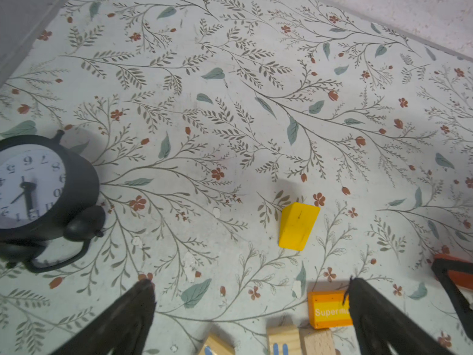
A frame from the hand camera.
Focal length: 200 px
Suppose the picture is spun 180°: on which side of the Supermarket block at x=283, y=340 does the black alarm clock land, right or left?
right

Turn this photo 90° to the right: does the black alarm clock end up below or above the yellow block at x=299, y=214?
above

Cropping in from just one edge, from which edge, bottom or top, would the yellow block at x=299, y=214 survive longer than the orange-yellow block at x=328, y=310?
bottom

Suppose you tipped the photo onto its side so its top edge faced right. Which of the orange-yellow block at x=328, y=310 or the black alarm clock would sit nearer the left edge?
the orange-yellow block

